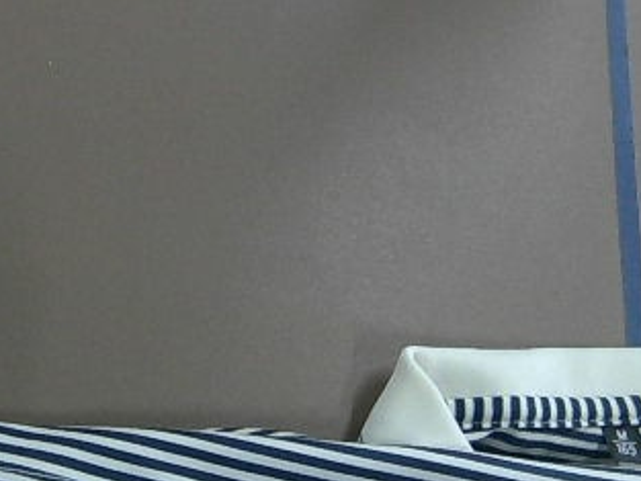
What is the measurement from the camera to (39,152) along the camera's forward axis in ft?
1.081

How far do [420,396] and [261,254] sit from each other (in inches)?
2.92

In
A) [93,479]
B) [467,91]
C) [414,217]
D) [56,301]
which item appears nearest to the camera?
[93,479]

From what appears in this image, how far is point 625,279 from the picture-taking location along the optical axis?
0.397m

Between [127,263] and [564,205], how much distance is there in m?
0.181

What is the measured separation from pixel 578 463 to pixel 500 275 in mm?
74

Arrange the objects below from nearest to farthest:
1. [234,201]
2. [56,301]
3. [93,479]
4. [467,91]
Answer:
[93,479] < [56,301] < [234,201] < [467,91]

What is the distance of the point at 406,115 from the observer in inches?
15.29

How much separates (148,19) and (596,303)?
207mm

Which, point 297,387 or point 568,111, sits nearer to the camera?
point 297,387

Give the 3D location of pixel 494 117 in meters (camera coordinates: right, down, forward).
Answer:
(0.071, -0.051, 0.403)

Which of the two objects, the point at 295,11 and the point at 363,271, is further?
the point at 295,11

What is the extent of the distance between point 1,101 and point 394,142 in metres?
0.152

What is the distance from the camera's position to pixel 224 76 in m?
0.366

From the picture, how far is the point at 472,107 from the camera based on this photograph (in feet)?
1.316

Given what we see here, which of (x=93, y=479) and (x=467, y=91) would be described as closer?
(x=93, y=479)

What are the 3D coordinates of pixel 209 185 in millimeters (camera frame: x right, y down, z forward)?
(-40, -20, 347)

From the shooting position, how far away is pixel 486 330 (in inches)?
14.42

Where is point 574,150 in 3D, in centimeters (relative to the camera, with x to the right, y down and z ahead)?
(10.5, -3.8, 41.1)

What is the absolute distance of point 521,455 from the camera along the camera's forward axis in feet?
1.178

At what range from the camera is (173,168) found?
34.4 cm

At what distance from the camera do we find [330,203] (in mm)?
361

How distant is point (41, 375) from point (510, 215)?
19.3cm
